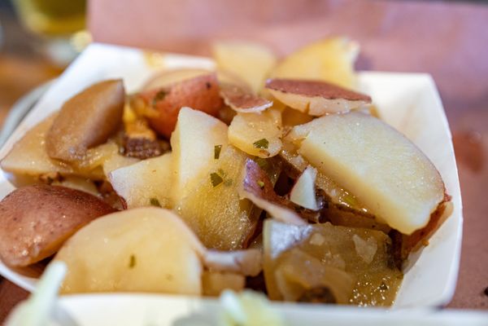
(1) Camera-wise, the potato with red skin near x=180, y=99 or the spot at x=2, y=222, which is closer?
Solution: Should be the spot at x=2, y=222.
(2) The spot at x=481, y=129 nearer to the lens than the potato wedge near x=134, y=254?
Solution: no
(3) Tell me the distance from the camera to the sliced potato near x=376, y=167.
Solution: Somewhere near 0.244 m.
